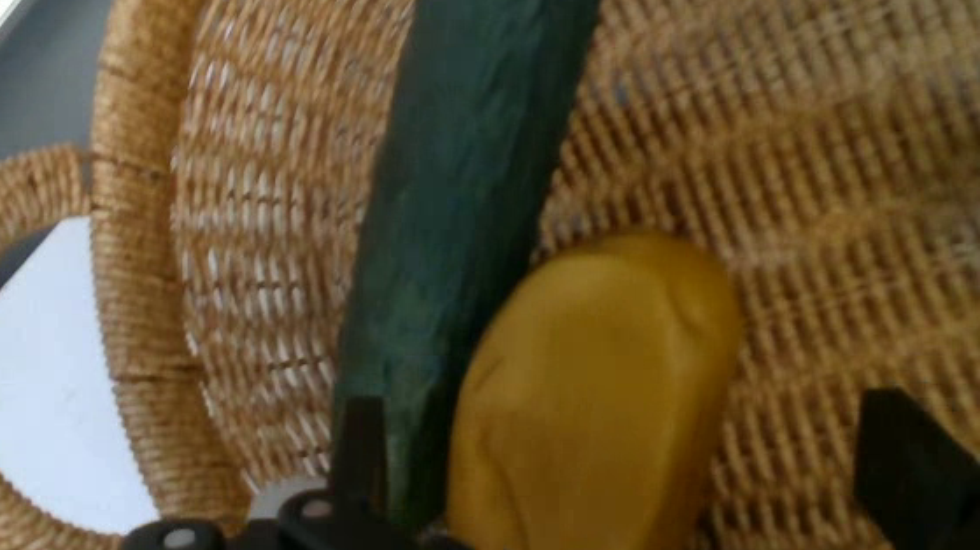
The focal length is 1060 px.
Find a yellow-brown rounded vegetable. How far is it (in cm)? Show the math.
Location: (595, 403)
Opposite edges: (464, 382), (718, 442)
Size in the image = sqrt((718 - 464)**2 + (442 - 382)**2) = 261 px
Physical size ~ 5.3 cm
Depth = focal length * physical size / size in the image = 1060 * 5.3 / 261 = 21.5 cm
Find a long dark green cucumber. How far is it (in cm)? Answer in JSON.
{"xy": [490, 121], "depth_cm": 22.0}
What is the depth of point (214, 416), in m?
0.255
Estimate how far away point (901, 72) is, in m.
0.244
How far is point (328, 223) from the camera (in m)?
0.290
